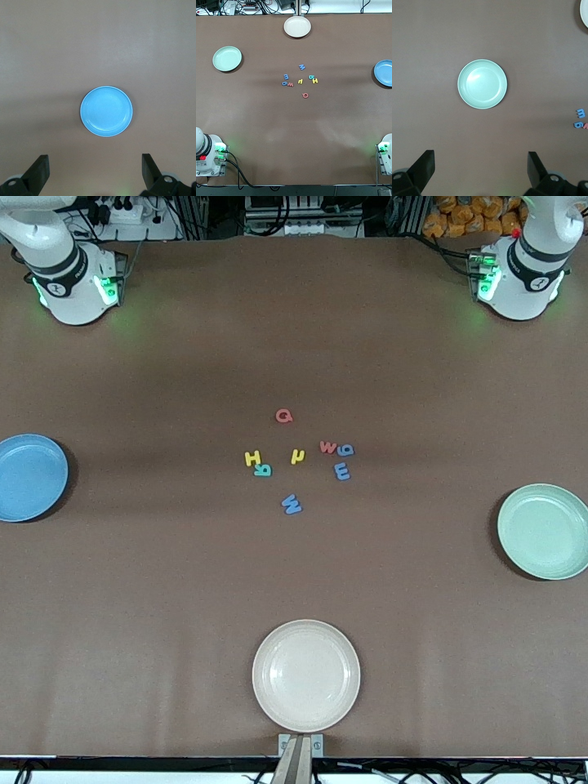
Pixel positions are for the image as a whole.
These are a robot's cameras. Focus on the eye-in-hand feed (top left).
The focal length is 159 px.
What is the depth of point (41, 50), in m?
0.580
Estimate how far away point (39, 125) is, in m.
0.629
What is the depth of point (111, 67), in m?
0.589
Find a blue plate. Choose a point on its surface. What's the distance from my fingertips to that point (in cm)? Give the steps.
Where the fingertips would meet: pixel (95, 156), depth ≈ 16.4 cm
Blue plate: pixel (106, 111), depth ≈ 61.8 cm
Forward = object depth − fingertip depth = 61.8 − 16.4 = 45.4 cm
Right of the fingertips ≈ 1.1 cm
Down from the fingertips ≈ -1.2 cm
Total distance = √(forward² + right² + down²) = √(45.4² + 1.1² + (-1.2)²) = 45.4 cm
